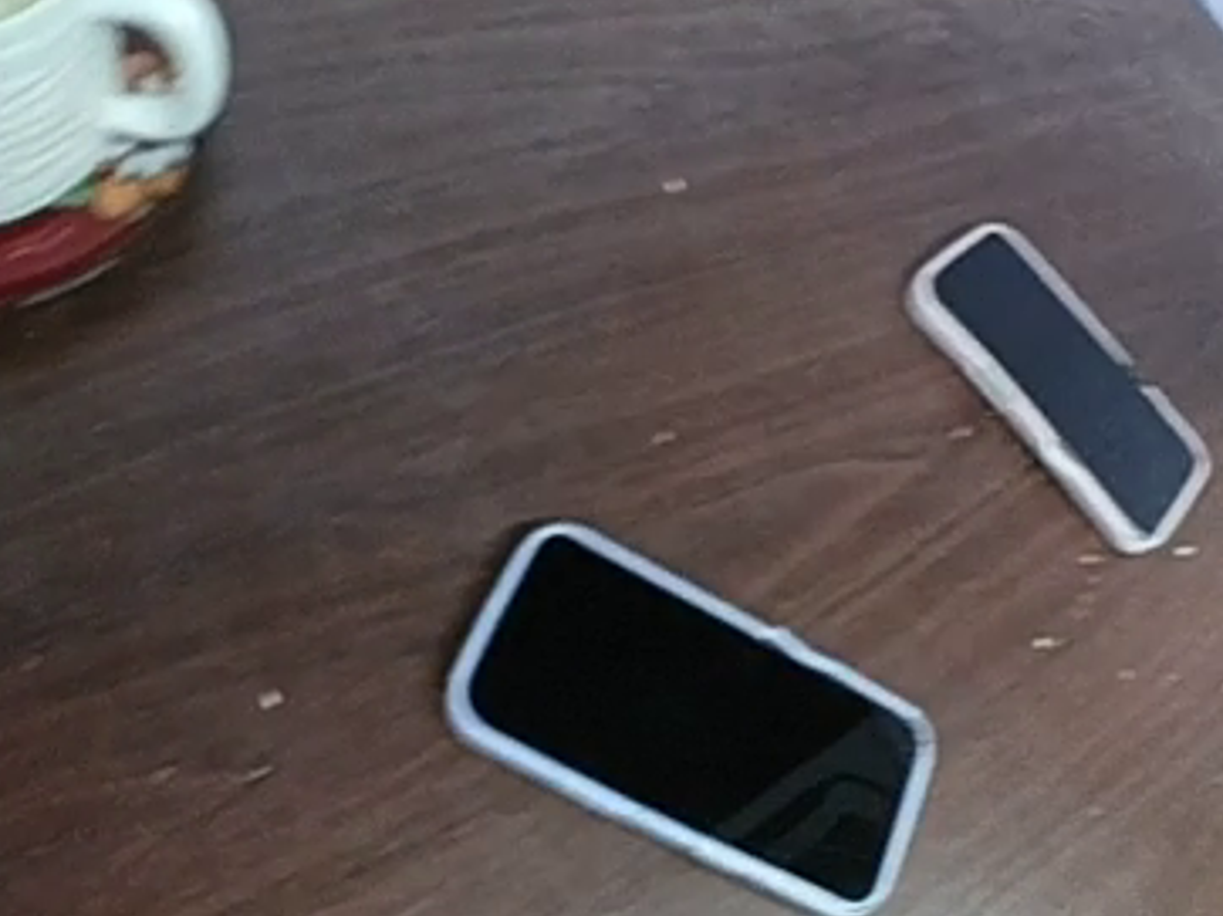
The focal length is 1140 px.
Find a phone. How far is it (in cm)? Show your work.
Position in the image: (609, 681)
Opposite edges: (482, 612), (911, 834)
Span in pixels = sqrt((911 - 482)^2 + (834 - 612)^2) = 483 px
True span: about 15.6 cm
Depth = focal length * true span / span in pixels = 1140 * 15.6 / 483 = 36.8 cm
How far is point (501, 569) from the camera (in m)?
0.349
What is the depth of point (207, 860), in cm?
27.9
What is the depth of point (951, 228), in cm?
49.9
